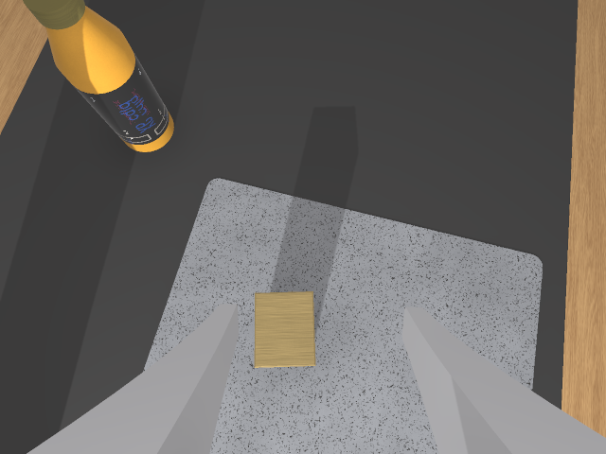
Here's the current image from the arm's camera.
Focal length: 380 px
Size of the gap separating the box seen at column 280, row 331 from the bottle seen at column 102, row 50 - 18.4 cm
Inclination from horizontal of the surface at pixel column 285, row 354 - 0°
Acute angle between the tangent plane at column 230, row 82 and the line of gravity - 90°
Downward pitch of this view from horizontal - 74°
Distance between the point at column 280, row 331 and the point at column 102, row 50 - 22.0 cm
